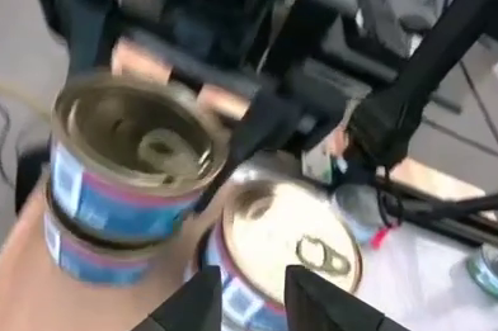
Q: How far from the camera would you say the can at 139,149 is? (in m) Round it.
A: Roughly 0.19 metres.
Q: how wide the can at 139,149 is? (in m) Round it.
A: Roughly 0.07 metres.
